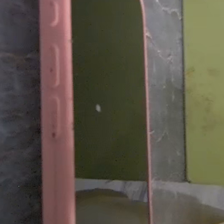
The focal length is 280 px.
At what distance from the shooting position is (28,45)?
3.88 inches

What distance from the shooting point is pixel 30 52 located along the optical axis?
0.099m

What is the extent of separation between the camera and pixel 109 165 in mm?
113

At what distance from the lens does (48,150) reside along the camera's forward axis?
7.3 centimetres

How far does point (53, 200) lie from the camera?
0.072 metres

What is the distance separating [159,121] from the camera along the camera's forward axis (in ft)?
0.573

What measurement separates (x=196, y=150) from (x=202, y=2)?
103 mm

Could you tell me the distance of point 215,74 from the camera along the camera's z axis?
20.1cm

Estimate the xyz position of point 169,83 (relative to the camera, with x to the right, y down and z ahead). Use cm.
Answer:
(3.8, -1.8, 19.1)

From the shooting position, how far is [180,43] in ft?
0.694

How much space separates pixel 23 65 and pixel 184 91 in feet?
0.467

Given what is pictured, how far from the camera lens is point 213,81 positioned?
7.91 inches

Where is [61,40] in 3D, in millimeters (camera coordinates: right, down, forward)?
(-13, -17, 73)

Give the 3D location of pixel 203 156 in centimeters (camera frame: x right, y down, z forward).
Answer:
(6.4, 2.9, 19.9)
